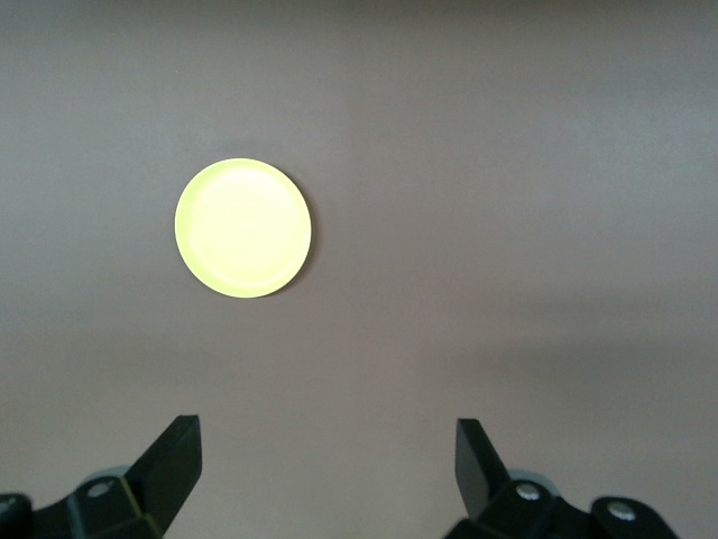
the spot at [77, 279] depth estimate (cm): 61.6
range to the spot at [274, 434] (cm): 62.8
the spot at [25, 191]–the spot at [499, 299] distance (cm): 67.5
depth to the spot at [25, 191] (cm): 60.3
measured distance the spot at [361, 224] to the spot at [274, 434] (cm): 32.8
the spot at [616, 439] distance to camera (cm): 59.8
